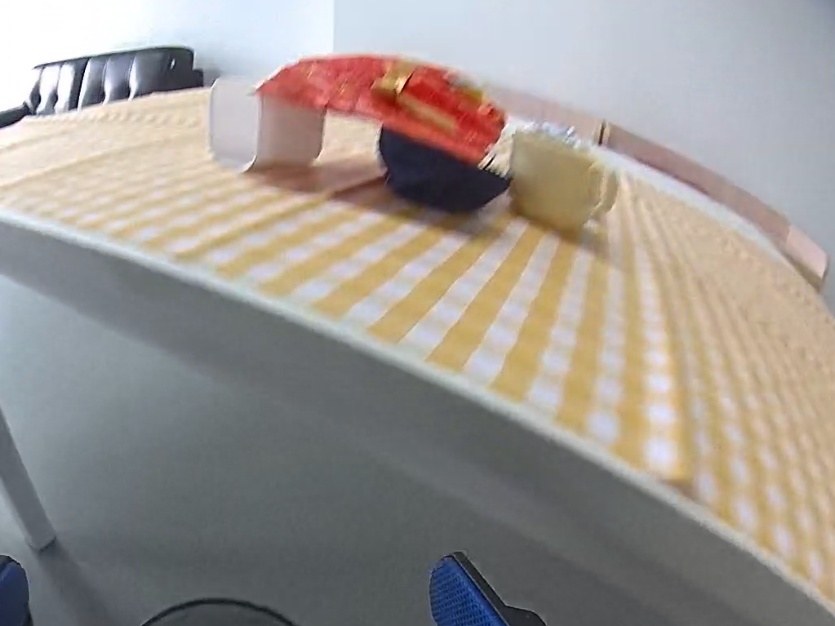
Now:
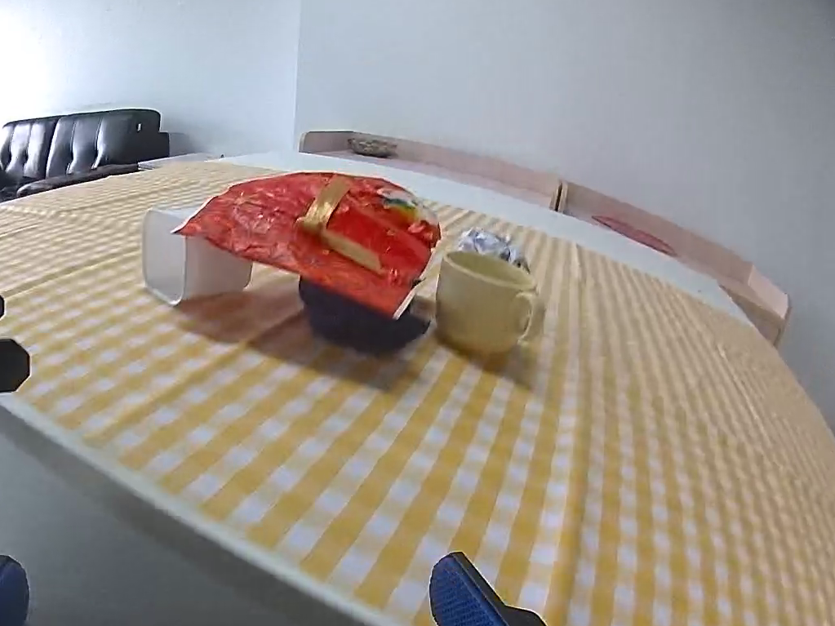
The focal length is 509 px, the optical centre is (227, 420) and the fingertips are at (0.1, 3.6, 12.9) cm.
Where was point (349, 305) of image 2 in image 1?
[433, 154]
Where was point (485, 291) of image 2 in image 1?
[558, 161]
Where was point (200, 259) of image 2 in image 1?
[274, 119]
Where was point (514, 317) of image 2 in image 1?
[588, 188]
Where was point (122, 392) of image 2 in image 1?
[205, 225]
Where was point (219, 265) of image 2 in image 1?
[293, 130]
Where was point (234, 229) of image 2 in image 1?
[310, 89]
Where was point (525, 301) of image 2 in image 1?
[598, 173]
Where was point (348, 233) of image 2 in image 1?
[422, 99]
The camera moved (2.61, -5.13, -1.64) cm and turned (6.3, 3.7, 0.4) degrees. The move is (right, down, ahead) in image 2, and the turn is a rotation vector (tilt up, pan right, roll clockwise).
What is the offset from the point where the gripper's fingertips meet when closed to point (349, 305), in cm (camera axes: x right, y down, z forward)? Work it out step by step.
Same point in image 1: (433, 154)
Lens distortion: too large to triangulate
Estimated depth ≈ 27.6 cm
Right of the camera ≈ 6.9 cm
Down from the camera ≈ -6.5 cm
From the fingertips = (right, down, depth) − fingertips = (6.9, -6.5, 27.6) − (0.1, 3.6, 12.9) = (6.8, -10.1, 14.7) cm
Between the fingers? no
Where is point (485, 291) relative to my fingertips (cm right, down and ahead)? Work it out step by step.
Same point in image 1: (558, 161)
Lens distortion: too large to triangulate
Estimated depth ≈ 26.8 cm
Right of the camera ≈ 15.4 cm
Down from the camera ≈ -7.7 cm
From the fingertips = (right, down, depth) − fingertips = (15.4, -7.7, 26.8) − (0.1, 3.6, 12.9) = (15.3, -11.3, 13.9) cm
Between the fingers? no
